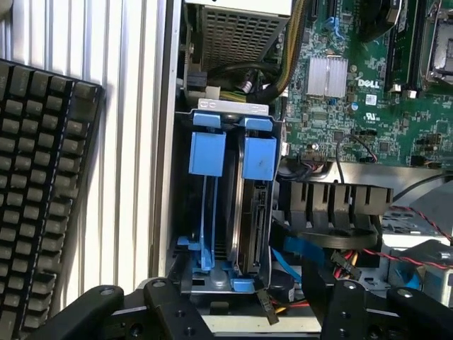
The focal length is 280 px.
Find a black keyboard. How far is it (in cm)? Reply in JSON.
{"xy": [49, 110], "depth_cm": 28.1}
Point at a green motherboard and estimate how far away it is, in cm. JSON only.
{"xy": [408, 131], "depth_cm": 33.3}
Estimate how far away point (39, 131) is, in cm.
28.3
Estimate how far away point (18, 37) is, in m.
0.305
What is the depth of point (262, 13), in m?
0.162
